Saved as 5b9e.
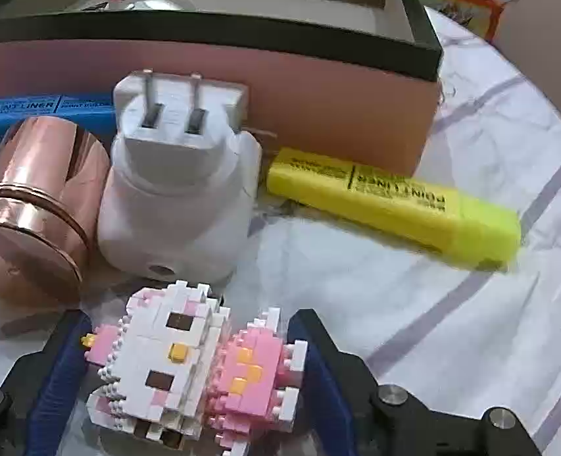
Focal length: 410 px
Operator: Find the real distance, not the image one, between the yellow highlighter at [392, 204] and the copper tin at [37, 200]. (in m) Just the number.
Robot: 0.117
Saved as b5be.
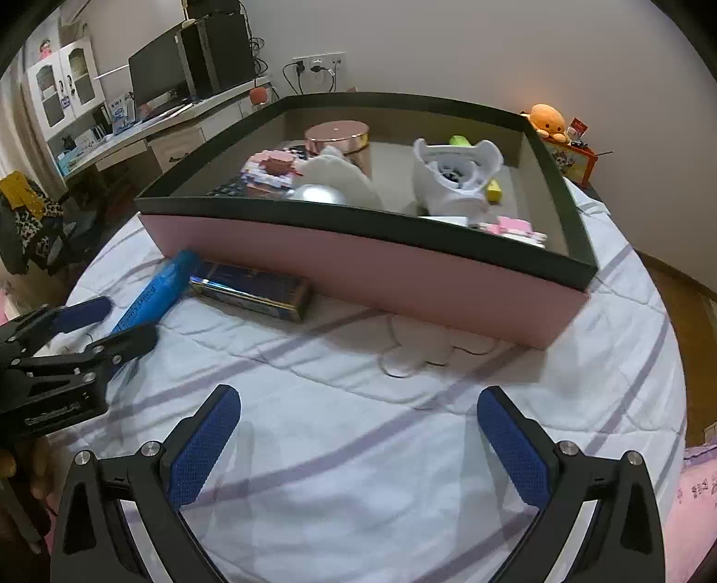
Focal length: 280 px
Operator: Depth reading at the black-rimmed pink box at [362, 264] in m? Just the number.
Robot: 0.124
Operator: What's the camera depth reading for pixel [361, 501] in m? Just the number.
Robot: 0.086
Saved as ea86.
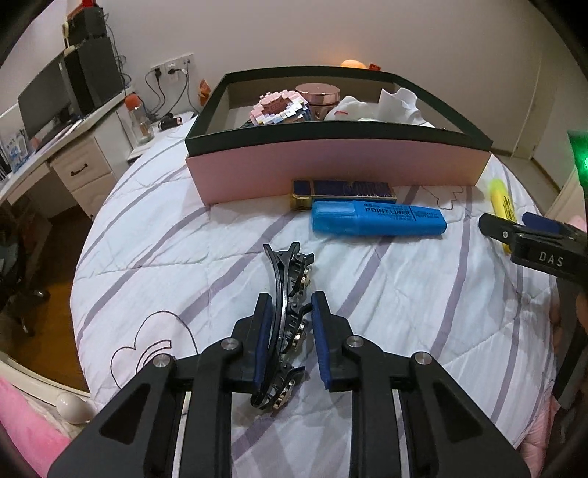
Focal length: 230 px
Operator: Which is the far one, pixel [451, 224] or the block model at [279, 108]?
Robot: block model at [279, 108]
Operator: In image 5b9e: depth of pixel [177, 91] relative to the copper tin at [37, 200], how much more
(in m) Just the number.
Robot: 0.038
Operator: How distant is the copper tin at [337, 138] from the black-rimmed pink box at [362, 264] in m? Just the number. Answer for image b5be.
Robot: 0.099
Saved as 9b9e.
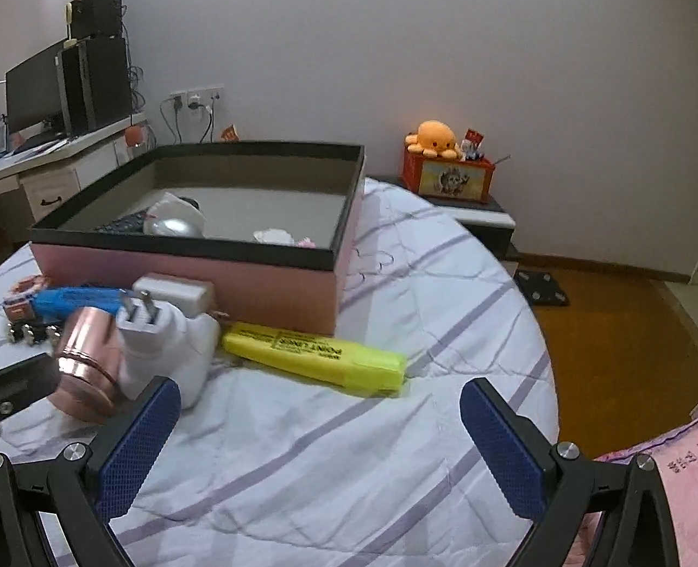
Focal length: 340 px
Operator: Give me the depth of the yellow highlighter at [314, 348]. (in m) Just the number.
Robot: 0.176
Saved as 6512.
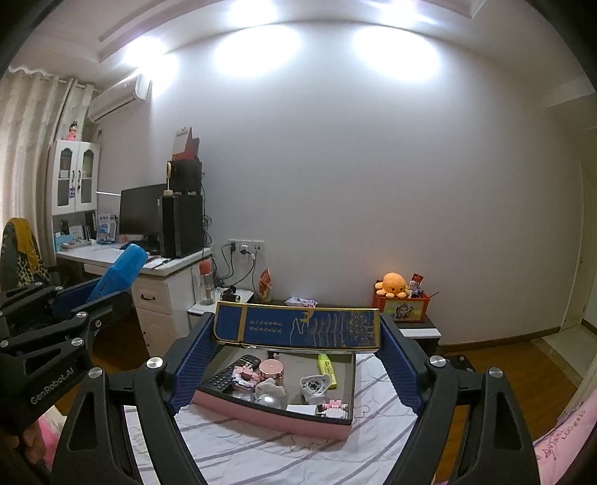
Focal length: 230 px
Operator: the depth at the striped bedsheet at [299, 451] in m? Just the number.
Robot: 0.246
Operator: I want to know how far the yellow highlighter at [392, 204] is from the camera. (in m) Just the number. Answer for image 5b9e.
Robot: 0.142
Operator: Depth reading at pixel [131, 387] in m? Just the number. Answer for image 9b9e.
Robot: 0.137
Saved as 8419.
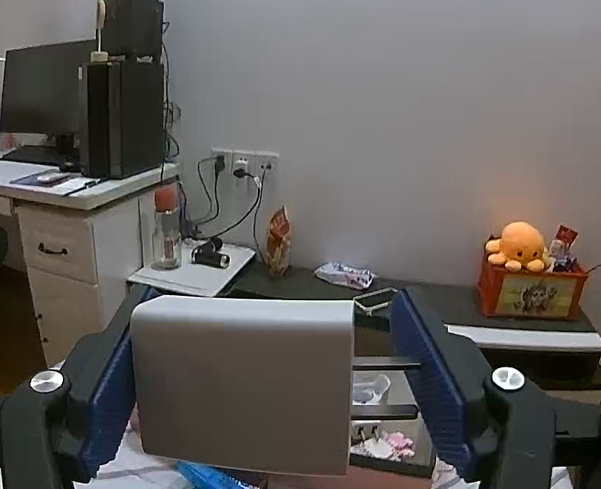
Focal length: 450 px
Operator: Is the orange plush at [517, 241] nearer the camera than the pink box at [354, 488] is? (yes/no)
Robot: no
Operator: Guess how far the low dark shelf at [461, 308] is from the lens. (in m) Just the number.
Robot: 1.311
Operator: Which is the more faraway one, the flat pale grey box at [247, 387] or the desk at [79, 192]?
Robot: desk
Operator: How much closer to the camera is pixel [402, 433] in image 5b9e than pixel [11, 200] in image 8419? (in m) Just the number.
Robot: 1.072
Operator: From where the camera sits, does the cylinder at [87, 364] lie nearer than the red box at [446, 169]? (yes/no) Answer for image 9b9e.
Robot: yes
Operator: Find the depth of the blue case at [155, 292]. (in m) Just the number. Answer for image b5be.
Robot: 0.147
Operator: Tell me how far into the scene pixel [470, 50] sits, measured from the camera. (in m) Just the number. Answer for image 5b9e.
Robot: 0.271
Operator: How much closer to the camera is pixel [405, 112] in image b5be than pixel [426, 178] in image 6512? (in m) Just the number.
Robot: 0.975
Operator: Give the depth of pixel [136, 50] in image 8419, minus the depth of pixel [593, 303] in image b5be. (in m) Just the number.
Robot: 1.093
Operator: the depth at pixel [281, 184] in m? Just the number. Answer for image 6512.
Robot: 1.373
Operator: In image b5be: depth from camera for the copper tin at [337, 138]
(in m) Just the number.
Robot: 0.165
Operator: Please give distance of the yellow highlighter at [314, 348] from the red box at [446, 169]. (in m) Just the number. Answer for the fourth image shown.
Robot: 1.110
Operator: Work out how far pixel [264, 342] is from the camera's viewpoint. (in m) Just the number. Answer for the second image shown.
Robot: 0.137
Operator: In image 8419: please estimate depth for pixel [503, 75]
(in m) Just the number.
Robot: 1.235
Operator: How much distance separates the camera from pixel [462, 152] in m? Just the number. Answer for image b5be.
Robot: 0.156
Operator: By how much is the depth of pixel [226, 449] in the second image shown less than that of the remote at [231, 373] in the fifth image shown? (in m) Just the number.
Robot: 0.296
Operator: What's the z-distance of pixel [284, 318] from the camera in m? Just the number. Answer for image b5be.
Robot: 0.144
